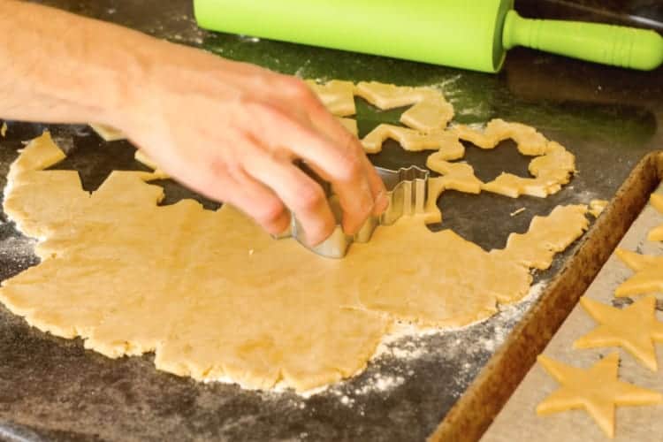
Before I go further, how long is the star-shaped cookie cutter seen at (398, 206), in m? No need to be exact.
Answer:
About 0.07 metres
